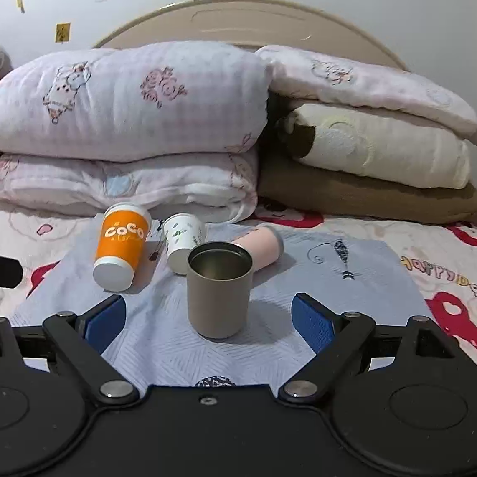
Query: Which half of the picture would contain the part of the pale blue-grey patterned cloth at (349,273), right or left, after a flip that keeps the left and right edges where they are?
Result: Right.
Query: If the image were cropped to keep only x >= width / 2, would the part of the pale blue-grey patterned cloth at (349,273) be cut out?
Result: No.
